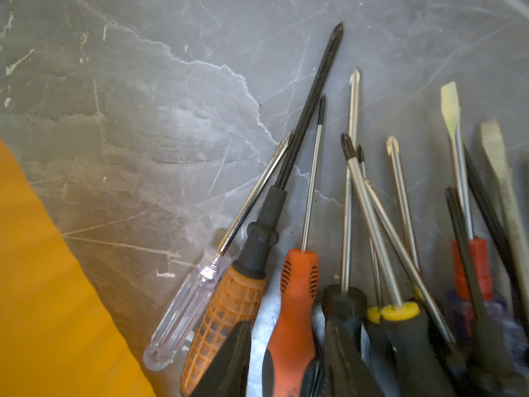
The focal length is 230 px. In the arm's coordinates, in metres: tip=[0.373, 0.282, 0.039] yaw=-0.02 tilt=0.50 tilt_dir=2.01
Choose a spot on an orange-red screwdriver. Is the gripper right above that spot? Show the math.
Orange-red screwdriver: at (298, 299)
Spot straight below the gripper: (285, 322)
Offset right in the picture ≈ 0.006 m
Offset up in the picture ≈ 0.010 m
Picture right, in the arm's axes = (cos(yaw), sin(yaw)) = (cos(-0.02), sin(-0.02)) = (1.000, -0.020)
Picture up, in the arm's axes = (-sin(yaw), cos(yaw)) = (0.020, 1.000)
Move = offset right · picture right + offset up · picture up = 0.006 · (1.000, -0.020) + 0.010 · (0.020, 1.000) = (0.006, 0.010) m
New position = tip + move = (0.373, 0.282) + (0.006, 0.010) = (0.379, 0.292) m
Distance to move = √(0.006² + 0.010²) = 0.012 m
Lined up (within 0.02 m)? 0.012 < 0.02, so yes
